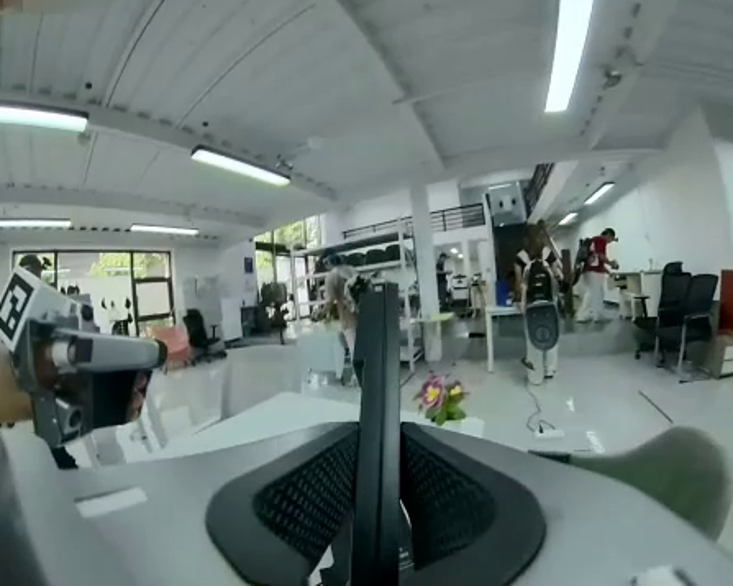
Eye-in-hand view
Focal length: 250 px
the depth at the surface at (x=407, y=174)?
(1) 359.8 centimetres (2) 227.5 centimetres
(1) 359.8 centimetres
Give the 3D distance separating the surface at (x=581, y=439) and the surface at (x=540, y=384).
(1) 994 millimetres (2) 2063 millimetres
(1) 994 millimetres
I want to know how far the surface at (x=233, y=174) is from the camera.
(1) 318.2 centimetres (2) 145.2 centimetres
(1) 318.2 centimetres
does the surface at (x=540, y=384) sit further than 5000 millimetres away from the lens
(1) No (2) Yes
(1) No
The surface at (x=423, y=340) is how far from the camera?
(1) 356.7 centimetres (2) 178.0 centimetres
(1) 356.7 centimetres
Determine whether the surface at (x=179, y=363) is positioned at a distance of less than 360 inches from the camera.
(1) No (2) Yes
(2) Yes
